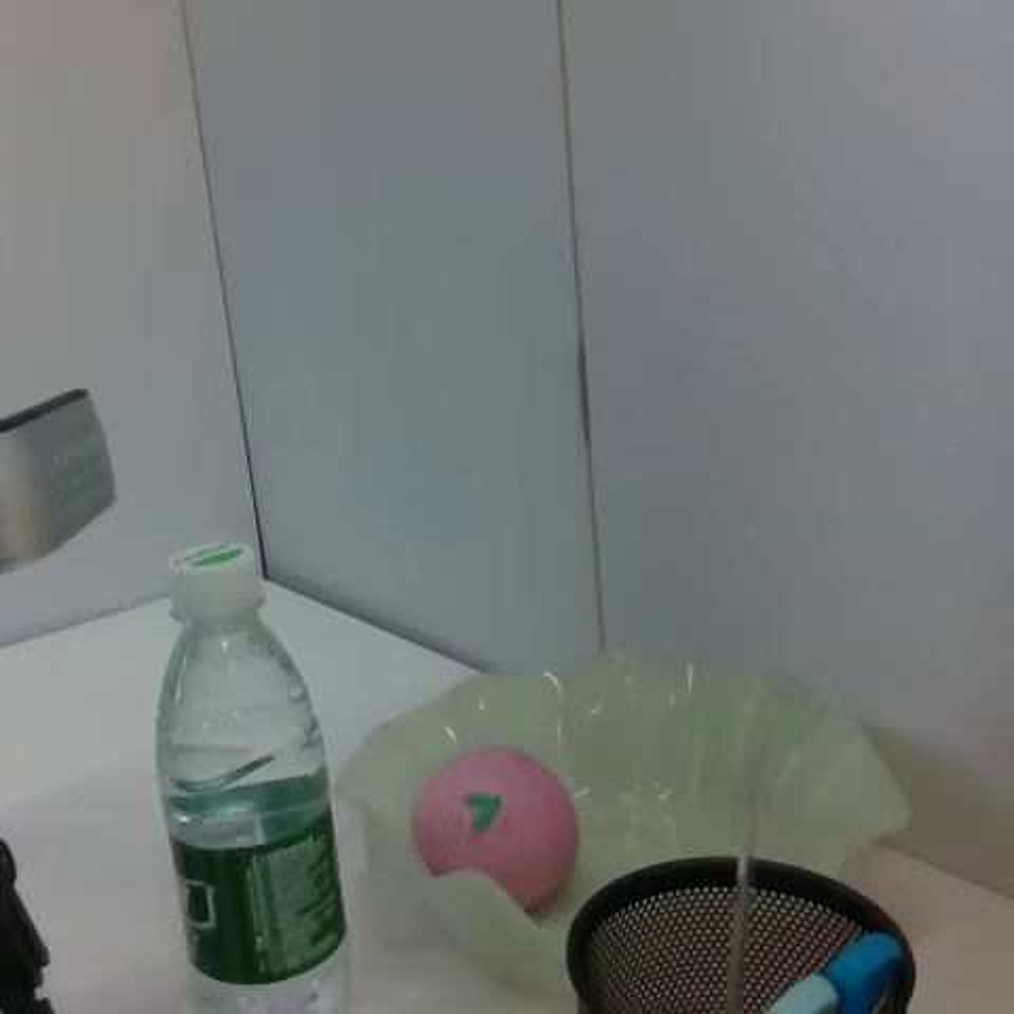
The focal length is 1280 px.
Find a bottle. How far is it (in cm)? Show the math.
Position in the image: (250, 846)
Edges: (160, 792), (328, 772)
Size in the image = sqrt((328 - 160)^2 + (792 - 772)^2) = 169 px
Physical size ≈ 5.8 cm
Depth = focal length * physical size / size in the image = 1280 * 5.8 / 169 = 43.9 cm
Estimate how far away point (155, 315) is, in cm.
91.5
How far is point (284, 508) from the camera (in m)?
0.944
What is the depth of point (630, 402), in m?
0.596
